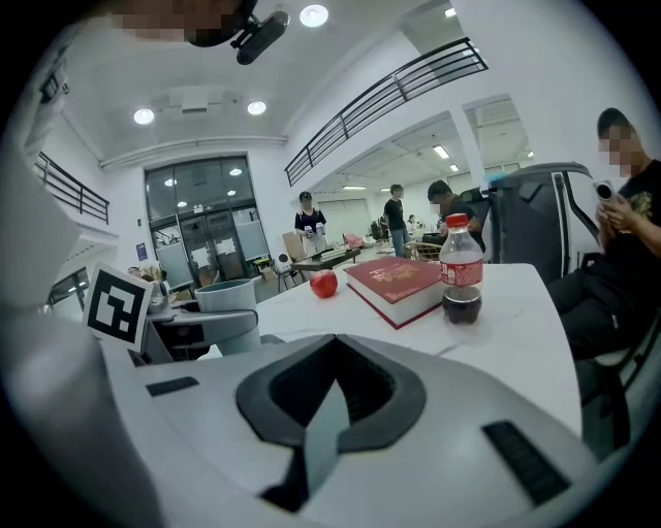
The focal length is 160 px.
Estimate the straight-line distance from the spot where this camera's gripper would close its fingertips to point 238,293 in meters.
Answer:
0.12

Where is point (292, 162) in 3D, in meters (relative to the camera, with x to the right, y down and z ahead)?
(-1.449, -3.454, 4.816)

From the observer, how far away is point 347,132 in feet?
9.87

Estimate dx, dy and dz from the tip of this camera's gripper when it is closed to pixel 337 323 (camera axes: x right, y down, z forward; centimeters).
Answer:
(1.3, 7.4, 19.8)

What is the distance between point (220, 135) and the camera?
3595 millimetres

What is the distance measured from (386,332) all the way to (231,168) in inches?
256.84

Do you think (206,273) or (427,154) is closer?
(427,154)

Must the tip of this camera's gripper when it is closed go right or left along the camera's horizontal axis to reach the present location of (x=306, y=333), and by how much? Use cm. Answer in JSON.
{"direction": "left", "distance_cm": 4.9}

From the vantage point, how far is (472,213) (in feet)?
3.58

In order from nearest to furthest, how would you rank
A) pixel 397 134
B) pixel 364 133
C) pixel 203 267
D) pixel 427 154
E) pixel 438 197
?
pixel 438 197, pixel 397 134, pixel 364 133, pixel 427 154, pixel 203 267

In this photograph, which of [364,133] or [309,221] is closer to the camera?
[309,221]

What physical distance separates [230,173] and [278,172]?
1712 mm

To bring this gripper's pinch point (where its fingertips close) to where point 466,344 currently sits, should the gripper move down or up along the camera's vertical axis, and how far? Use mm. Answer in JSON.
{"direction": "down", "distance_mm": 58}

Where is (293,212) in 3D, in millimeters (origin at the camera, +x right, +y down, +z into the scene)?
(-1522, -1814, 5618)

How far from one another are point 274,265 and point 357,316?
2.84 m

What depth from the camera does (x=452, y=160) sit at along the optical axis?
381.7cm

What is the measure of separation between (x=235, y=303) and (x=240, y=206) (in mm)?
5793

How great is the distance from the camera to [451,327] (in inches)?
7.59

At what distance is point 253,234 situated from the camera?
5008 mm

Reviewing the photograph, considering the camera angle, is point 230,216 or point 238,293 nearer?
point 238,293

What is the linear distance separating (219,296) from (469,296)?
319 millimetres

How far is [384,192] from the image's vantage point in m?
6.43

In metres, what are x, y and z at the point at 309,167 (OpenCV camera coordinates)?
(-0.779, -2.925, 4.404)

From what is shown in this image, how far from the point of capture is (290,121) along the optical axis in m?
4.12

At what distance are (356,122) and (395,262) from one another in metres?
3.94

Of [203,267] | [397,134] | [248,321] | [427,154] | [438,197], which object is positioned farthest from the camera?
[203,267]

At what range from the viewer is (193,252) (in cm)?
382.6
